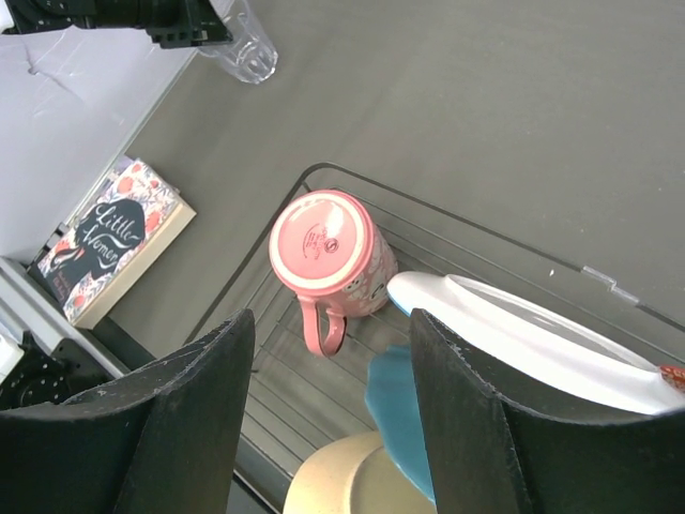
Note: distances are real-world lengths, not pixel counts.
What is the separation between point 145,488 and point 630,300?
42.4cm

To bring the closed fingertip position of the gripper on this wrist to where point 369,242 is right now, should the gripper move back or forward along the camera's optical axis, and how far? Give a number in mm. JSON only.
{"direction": "forward", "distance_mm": 164}

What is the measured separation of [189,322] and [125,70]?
1.418 feet

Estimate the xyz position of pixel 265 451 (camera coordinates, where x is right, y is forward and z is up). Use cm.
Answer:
(-7.8, 42.6, -19.4)

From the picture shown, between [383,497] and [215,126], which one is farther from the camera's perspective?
[215,126]

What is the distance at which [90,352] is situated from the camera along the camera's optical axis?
51.3 cm

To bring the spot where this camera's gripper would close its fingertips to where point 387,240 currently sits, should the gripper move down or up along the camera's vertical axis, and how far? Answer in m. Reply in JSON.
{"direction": "up", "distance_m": 0.042}

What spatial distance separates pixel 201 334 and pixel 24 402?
173mm

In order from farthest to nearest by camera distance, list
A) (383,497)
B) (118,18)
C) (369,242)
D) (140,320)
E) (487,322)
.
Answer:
(140,320), (118,18), (369,242), (383,497), (487,322)

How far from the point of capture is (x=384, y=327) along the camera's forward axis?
430mm

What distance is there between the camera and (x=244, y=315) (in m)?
0.13

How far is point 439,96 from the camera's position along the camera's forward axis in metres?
0.50

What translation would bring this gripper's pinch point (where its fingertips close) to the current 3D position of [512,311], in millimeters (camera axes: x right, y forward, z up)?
(112, 117, -12)

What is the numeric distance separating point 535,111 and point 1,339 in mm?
585

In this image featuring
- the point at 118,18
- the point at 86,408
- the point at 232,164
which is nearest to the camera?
the point at 86,408

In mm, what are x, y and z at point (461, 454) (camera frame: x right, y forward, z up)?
(25, 86, -40)

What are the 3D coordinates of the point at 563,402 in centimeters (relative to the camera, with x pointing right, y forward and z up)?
(3.8, 7.1, -2.4)

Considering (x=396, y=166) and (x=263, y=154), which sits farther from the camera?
(x=263, y=154)

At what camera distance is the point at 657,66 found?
435mm

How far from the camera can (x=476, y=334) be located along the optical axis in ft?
0.68

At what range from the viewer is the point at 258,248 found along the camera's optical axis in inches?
19.72

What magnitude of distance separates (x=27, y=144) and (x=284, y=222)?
1.621ft

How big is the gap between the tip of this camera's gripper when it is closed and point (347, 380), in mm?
293

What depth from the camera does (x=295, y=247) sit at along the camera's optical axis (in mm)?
329

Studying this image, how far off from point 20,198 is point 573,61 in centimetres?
76.1

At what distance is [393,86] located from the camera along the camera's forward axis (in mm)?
520
